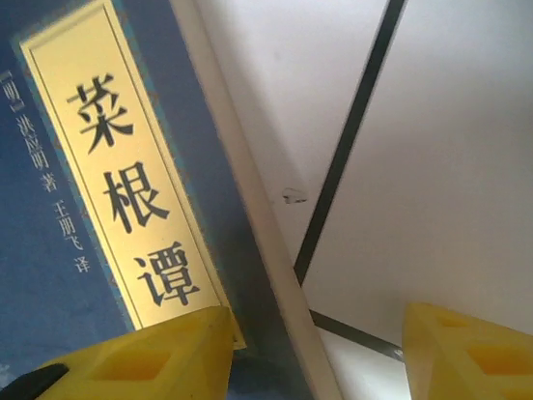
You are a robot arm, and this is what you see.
If the left and right halves of the photo were swapped, would the thick book end up in the left half?
[A] no
[B] yes
A

The thick book sits toward which compass direction, west or east, if this photo was taken with the camera level and looking north?
[A] west
[B] east
A

